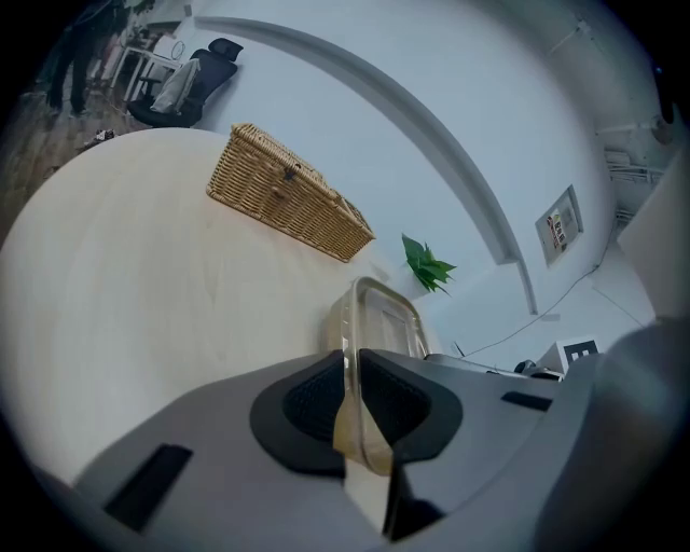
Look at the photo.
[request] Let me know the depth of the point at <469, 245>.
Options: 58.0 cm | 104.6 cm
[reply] 104.6 cm
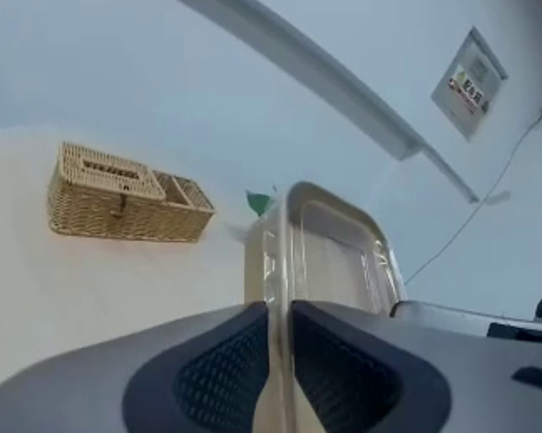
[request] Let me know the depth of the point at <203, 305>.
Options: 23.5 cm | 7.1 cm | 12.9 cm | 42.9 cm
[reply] 42.9 cm
